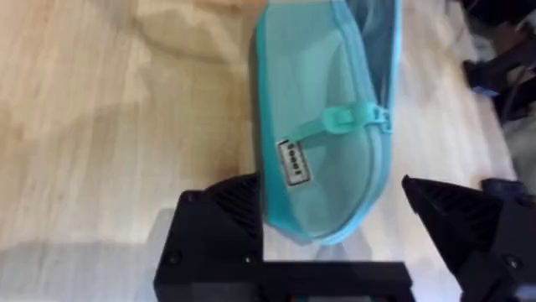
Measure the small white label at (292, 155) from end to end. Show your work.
Real size ~ 3.1 cm
Edge pixels: (288, 141), (300, 183)
Size in the image = sqrt((300 - 288)**2 + (183 - 141)**2) = 44 px
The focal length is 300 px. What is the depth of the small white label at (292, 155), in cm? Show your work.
Distance = focal length * real size / size in the image = 300 * 3.1 / 44 = 21.1 cm
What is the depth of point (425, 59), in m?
0.381
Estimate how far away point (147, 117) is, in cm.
22.6
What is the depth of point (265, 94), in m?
0.249
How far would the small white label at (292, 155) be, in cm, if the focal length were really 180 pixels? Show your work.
Distance = focal length * real size / size in the image = 180 * 3.1 / 44 = 12.7 cm
